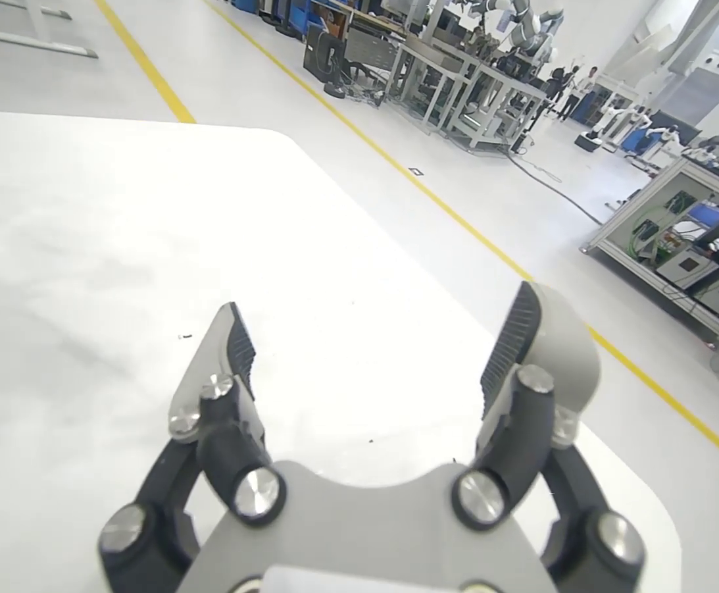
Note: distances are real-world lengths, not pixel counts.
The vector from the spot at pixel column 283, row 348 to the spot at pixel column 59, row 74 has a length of 2.63 m.
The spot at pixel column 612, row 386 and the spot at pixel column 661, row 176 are 1.83 m apart.
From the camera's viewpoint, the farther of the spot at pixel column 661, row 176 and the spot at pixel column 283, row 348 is the spot at pixel column 661, row 176.
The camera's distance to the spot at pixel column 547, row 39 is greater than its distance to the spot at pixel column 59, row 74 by 1.34 m.
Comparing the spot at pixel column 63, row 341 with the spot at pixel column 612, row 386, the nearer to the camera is the spot at pixel column 63, row 341.
